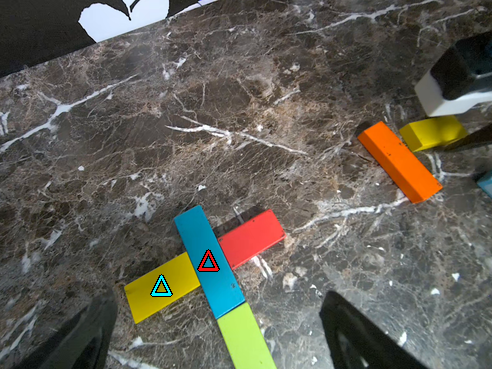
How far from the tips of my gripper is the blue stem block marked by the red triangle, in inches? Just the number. 3.8
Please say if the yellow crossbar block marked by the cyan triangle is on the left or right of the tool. left
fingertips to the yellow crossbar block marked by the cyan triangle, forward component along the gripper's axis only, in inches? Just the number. 2.4
